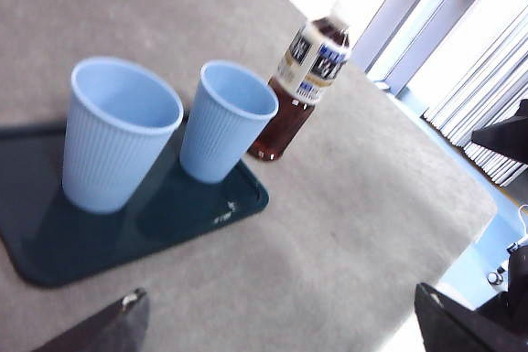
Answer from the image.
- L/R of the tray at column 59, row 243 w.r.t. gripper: left
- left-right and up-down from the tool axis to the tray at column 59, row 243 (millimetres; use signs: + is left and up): (179, -80)
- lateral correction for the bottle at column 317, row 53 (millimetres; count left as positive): -36
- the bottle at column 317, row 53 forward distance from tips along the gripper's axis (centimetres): 37
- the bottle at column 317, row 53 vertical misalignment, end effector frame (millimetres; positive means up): 60
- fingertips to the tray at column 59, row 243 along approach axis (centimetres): 19
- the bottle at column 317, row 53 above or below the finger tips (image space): above
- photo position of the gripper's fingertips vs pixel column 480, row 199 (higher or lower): lower
